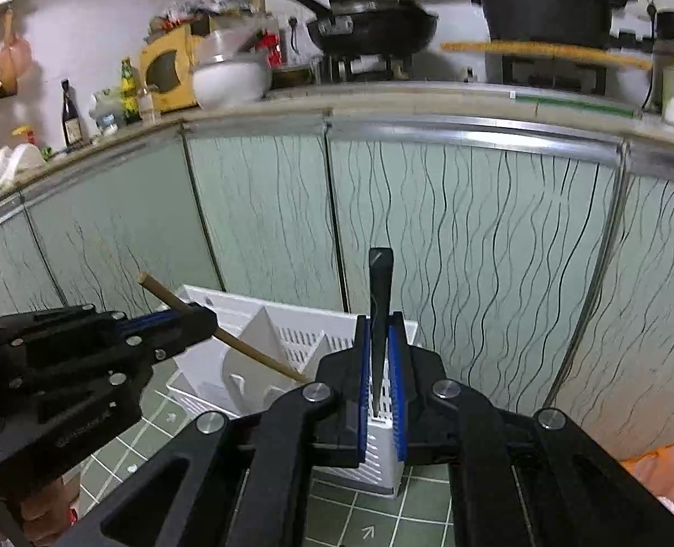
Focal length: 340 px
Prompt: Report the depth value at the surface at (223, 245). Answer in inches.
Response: 34.6 inches.

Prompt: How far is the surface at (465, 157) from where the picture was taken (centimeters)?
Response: 41.9 centimeters.

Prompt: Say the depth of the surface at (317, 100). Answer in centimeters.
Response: 51.4 centimeters.

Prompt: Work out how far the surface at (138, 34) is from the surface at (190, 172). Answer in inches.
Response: 30.8 inches.

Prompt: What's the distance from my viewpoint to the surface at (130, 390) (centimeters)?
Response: 10.5 centimeters.

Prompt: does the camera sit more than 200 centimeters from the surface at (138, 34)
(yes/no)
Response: No.

